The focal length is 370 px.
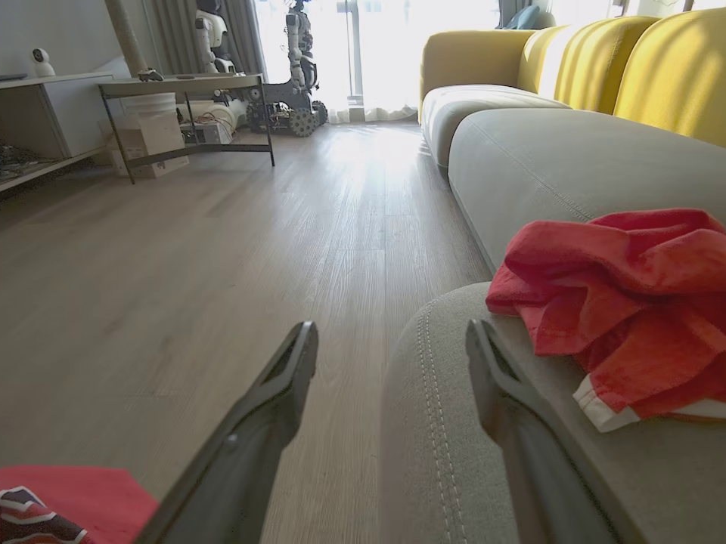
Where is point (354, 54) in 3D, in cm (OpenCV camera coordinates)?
(-7.9, -202.3, 349.2)

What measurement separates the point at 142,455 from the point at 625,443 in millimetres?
700

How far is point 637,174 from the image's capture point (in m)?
0.589

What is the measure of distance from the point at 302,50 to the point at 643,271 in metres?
3.333

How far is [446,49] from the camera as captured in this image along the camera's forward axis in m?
2.493

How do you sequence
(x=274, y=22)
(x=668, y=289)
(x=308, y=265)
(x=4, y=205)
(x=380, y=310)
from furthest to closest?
(x=274, y=22)
(x=4, y=205)
(x=308, y=265)
(x=380, y=310)
(x=668, y=289)

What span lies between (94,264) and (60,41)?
1.906m

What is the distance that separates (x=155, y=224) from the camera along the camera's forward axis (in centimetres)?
155.6

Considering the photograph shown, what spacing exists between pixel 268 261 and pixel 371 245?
0.337 meters

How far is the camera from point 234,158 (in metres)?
2.530

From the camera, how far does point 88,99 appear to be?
196.4cm

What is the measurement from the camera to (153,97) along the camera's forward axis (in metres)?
2.133

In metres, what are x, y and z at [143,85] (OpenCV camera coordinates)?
(-1.039, -0.884, 1.833)

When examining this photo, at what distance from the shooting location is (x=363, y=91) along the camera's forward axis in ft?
11.902

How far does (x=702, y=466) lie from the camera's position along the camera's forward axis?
0.551 feet

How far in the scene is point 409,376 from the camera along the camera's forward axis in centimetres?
31.2

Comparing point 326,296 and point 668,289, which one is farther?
point 326,296

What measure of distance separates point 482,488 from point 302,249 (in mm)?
1121

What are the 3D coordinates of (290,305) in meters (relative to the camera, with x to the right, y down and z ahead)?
(-0.186, 0.087, 0.985)

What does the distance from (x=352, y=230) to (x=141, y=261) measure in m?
0.701

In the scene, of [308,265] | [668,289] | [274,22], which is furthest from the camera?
[274,22]

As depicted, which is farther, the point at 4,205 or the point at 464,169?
the point at 4,205

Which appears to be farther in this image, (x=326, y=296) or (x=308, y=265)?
(x=308, y=265)
